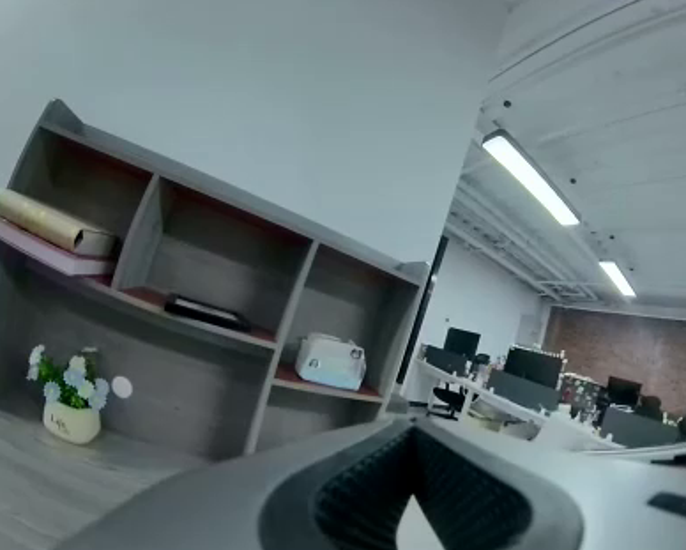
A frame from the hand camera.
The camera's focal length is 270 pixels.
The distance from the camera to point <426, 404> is 349.1 cm.
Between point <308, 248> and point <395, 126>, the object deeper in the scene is point <395, 126>.
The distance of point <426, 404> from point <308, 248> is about 376.2 cm.
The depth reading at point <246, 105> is 58.2 cm.
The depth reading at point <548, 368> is 181.7 cm.
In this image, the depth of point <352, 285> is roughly 66.4 cm.
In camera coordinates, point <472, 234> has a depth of 367.2 cm.
